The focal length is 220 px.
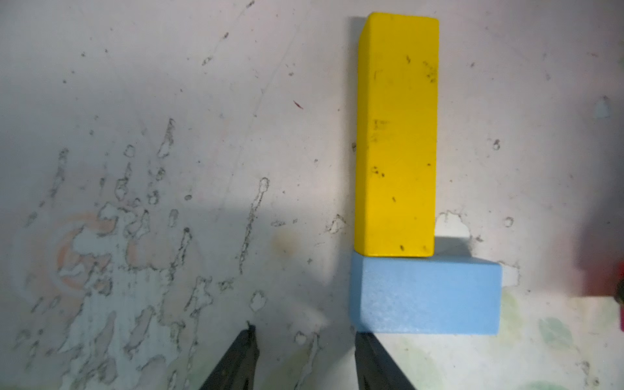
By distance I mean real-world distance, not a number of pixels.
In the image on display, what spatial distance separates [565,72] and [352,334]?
156 millimetres

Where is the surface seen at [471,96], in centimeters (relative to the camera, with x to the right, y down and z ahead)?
(7.7, -4.7, 10.2)

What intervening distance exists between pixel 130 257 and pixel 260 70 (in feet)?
0.31

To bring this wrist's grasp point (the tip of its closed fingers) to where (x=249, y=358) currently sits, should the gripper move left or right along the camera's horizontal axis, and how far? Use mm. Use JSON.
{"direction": "left", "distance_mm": 22}

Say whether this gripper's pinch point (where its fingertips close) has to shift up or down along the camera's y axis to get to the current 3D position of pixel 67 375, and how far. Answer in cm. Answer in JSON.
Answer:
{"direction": "down", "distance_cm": 1.7}

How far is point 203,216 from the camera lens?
9.5 cm

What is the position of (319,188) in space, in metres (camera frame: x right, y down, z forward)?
(0.006, -0.007, 0.098)

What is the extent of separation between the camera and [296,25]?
9.6 cm

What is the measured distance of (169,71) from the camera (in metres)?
0.09

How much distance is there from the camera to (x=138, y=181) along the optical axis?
0.09m

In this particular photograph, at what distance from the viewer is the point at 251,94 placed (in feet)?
0.31

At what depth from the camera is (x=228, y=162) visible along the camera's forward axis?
0.312ft

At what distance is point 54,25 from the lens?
0.09 m

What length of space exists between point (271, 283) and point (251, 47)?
0.10 m

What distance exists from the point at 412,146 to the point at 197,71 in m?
0.09

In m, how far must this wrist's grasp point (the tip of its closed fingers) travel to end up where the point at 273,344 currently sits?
0.02

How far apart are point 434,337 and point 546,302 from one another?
0.06 metres

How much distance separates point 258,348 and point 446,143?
12.2cm

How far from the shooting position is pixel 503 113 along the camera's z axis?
0.10 metres

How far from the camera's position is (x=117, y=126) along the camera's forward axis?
0.300 ft

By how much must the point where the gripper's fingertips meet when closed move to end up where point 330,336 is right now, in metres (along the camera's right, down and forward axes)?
(0.011, 0.006, 0.004)

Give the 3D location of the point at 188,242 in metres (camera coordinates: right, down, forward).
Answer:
(-0.051, 0.015, 0.094)
